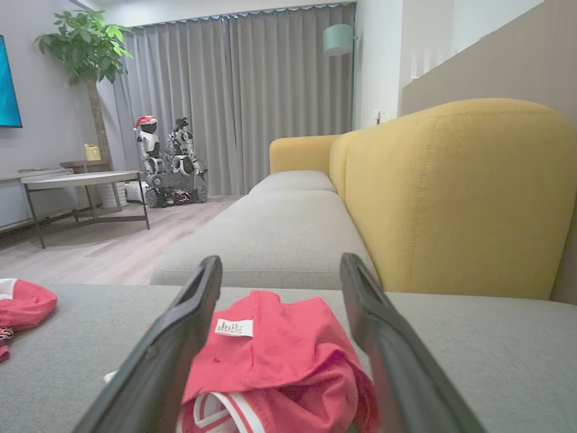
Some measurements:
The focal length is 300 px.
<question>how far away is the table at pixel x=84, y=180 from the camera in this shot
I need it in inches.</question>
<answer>77</answer>
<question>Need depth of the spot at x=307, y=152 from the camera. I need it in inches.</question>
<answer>116</answer>
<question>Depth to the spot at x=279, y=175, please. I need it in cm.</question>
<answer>261</answer>
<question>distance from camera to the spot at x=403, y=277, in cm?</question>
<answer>62</answer>
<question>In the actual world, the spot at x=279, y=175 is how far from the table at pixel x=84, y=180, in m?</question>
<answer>1.46</answer>
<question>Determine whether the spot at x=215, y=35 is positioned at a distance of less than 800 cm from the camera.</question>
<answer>yes</answer>
